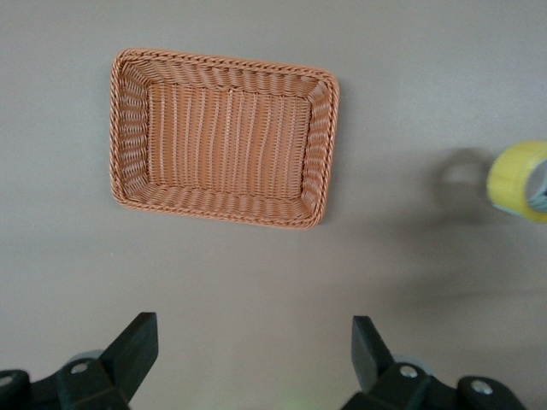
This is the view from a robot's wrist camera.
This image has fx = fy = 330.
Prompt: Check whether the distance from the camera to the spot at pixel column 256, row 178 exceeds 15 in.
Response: yep

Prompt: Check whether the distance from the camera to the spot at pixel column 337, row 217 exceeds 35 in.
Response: nope

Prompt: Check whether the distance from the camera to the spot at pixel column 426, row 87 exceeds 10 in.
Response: yep

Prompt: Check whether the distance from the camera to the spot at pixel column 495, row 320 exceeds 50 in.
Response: nope

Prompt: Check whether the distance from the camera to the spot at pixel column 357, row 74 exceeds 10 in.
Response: yep

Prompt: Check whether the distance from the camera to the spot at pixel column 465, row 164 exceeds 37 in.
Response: nope

